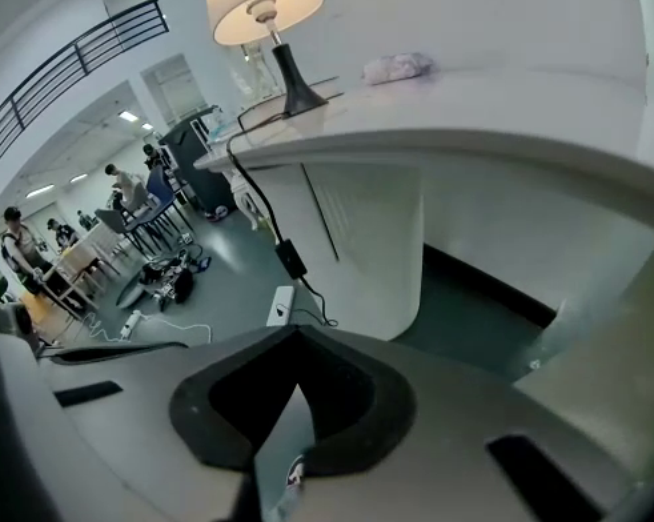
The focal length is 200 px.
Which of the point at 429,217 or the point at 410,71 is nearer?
the point at 410,71

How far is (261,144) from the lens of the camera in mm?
154

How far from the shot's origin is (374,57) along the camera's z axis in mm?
432

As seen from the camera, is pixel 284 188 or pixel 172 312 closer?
pixel 284 188

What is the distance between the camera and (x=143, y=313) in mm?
1213

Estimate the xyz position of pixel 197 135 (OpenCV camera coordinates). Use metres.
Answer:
(-1.210, -1.176, 1.427)

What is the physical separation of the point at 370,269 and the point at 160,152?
4.000 meters

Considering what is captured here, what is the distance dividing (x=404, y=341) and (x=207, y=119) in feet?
7.404

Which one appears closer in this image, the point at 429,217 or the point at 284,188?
the point at 284,188

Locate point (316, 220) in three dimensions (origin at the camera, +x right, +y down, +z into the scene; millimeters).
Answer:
(-18, -71, 345)

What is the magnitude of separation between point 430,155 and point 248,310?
3.615 feet

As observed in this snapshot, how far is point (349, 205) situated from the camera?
1.060ft

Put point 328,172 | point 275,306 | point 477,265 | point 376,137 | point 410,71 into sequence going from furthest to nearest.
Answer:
point 275,306, point 477,265, point 410,71, point 328,172, point 376,137

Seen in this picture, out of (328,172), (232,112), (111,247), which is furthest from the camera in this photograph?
(111,247)

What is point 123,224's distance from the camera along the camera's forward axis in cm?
151.1

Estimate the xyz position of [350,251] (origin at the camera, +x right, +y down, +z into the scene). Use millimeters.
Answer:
(47, -19, 396)

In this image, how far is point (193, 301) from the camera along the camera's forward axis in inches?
46.62

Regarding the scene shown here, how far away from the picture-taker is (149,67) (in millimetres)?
1495

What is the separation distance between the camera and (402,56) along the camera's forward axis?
0.320 metres

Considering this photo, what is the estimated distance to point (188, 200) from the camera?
2.381m

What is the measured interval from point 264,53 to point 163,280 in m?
1.764

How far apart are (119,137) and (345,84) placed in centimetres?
533.4

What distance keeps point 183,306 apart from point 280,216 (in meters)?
1.269
